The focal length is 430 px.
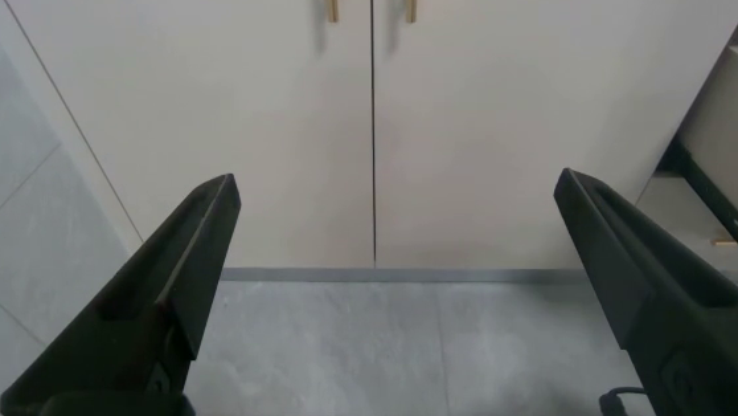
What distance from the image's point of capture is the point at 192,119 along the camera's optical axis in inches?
22.57

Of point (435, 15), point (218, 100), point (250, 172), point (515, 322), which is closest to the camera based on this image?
point (435, 15)

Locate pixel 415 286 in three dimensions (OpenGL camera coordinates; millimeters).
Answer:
(95, -158, -875)

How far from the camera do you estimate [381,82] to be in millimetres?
529

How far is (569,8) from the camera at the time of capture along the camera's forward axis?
1.509ft

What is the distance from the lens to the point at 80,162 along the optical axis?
2.066 ft

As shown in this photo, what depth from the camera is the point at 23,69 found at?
0.53 metres

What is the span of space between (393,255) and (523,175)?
0.861 feet

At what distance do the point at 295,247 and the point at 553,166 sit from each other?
0.43 meters

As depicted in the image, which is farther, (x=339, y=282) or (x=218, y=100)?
(x=339, y=282)

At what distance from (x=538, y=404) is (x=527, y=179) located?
381mm

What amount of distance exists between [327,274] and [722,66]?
2.292ft

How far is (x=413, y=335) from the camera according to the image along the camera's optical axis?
80.5cm

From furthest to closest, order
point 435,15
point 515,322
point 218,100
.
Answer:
point 515,322
point 218,100
point 435,15

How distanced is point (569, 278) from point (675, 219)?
0.24 m

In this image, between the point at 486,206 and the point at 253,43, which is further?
the point at 486,206

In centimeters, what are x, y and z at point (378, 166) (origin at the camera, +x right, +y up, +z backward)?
(1.4, 6.1, -62.5)

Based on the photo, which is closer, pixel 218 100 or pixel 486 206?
pixel 218 100

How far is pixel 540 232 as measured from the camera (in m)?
0.72

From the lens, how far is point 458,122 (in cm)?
56.8

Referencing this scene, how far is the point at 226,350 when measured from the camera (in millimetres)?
793

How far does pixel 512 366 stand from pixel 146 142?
0.70 metres

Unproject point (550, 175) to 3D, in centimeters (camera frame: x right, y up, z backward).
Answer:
(26.6, 4.8, -63.0)
